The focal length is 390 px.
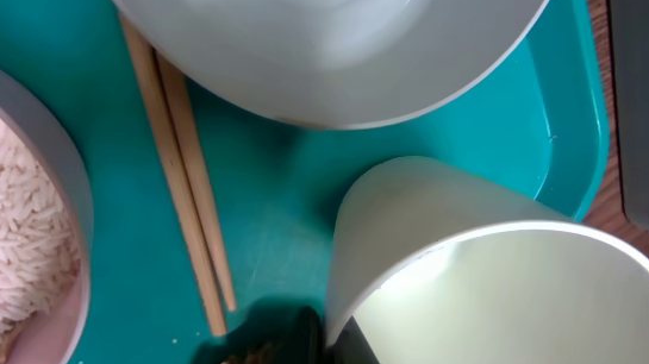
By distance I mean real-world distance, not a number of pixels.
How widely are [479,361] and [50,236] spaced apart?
0.143 m

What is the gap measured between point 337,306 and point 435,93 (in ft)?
0.220

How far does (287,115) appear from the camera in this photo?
9.6 centimetres

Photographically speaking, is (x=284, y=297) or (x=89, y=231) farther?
(x=284, y=297)

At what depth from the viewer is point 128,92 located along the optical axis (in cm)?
12.7

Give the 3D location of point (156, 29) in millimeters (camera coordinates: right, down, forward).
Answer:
(-36, -33, 83)

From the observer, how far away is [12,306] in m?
0.119

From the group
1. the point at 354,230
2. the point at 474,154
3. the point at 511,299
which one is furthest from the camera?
the point at 474,154

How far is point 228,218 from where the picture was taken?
0.149 meters

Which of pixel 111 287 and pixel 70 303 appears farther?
pixel 111 287

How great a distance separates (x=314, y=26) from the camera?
130 millimetres

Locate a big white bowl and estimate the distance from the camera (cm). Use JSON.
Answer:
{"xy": [324, 35], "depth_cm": 13.1}

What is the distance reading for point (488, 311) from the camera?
0.454 ft

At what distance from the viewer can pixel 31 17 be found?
114 mm

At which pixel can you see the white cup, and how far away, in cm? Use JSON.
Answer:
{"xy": [503, 296], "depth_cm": 13.5}

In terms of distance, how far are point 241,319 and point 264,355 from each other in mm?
18

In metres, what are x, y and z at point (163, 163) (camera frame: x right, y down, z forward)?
(-0.055, -0.006, 0.133)

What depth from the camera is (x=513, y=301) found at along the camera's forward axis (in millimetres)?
131
